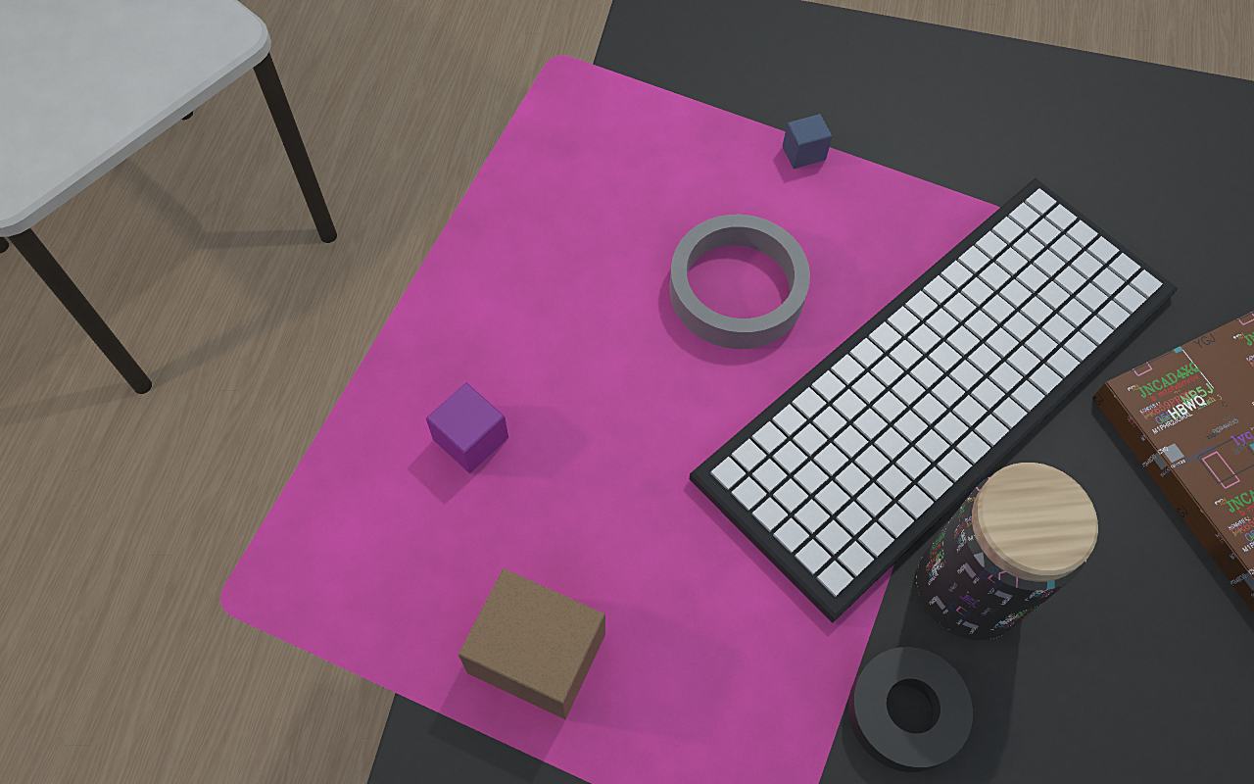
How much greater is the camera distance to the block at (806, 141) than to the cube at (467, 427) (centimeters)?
approximately 11.4 cm
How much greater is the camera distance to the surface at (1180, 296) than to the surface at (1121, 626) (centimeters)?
approximately 10.9 cm
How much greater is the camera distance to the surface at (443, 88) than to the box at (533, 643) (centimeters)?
approximately 139.3 cm
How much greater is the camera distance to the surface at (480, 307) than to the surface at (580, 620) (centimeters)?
approximately 15.0 cm
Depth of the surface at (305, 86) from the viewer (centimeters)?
approximately 204.8 cm
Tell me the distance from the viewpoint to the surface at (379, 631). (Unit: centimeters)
approximately 71.0 cm
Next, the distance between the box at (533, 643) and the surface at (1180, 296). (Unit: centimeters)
approximately 52.9 cm
